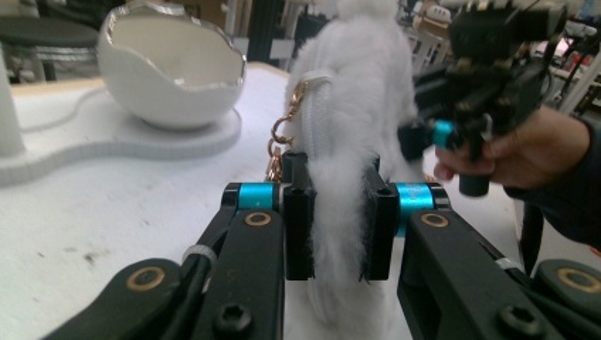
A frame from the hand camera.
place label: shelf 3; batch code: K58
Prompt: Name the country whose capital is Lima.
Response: Peru

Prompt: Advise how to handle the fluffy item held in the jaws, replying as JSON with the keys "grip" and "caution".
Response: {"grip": "gentle but firm", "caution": "avoid snagging the chain or pulling out the fluff"}

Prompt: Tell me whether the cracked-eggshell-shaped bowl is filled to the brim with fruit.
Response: No, there is no fruit filling the bowl.

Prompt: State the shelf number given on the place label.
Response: Shelf 3

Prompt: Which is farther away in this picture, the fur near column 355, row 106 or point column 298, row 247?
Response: The fur near column 355, row 106

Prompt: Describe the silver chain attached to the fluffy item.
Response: The chain is actually gold-coloured, not silver.

